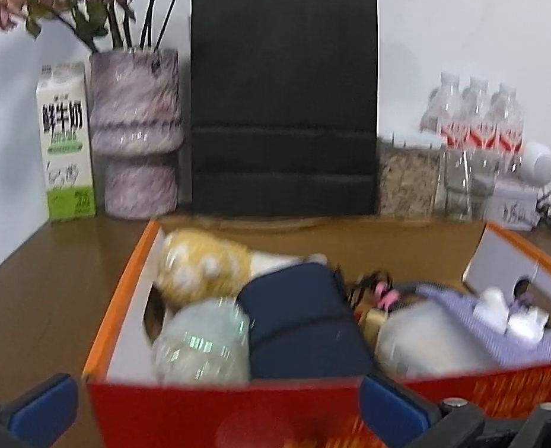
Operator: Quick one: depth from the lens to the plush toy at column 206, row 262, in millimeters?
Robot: Its depth is about 287 mm.
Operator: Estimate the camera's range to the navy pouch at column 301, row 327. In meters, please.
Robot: It's 0.251 m away.
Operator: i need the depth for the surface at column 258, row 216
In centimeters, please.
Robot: It's roughly 62.4 cm from the lens.
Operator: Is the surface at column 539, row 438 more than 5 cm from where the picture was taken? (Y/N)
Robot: Y
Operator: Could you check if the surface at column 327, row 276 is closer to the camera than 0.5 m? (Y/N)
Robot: Y
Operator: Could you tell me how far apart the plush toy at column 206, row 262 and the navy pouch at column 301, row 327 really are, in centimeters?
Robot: Estimated: 7.9 cm.
